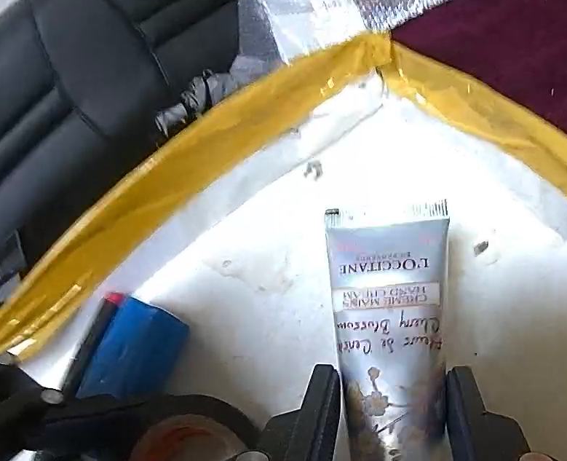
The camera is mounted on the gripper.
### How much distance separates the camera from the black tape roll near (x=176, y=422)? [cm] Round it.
14 cm

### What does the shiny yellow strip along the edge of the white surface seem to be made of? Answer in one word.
Tape

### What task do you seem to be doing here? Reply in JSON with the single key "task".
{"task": "grasping a tube of hand cream"}

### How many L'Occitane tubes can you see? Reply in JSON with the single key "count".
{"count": 1}

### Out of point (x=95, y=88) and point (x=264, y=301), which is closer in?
point (x=264, y=301)

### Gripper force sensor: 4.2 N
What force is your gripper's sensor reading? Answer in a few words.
4.2 N

